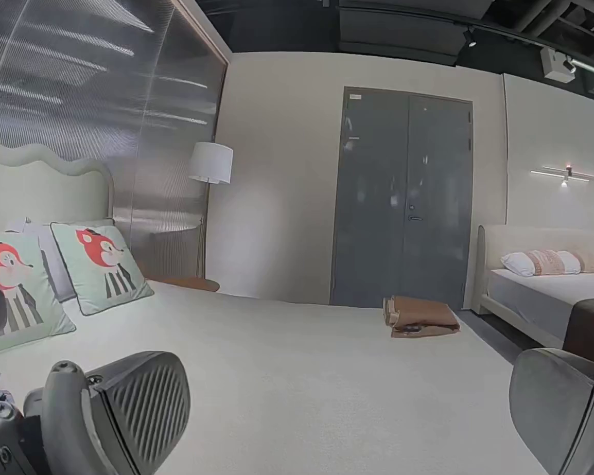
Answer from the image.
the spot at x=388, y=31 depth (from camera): 7.4 ft
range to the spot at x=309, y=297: 9.8 ft
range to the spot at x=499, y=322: 7.5 ft
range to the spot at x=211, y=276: 10.2 ft
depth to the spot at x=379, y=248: 9.4 ft
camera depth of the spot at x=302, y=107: 9.5 ft
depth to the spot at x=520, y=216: 8.4 ft
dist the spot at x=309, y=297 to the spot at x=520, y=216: 8.1 ft
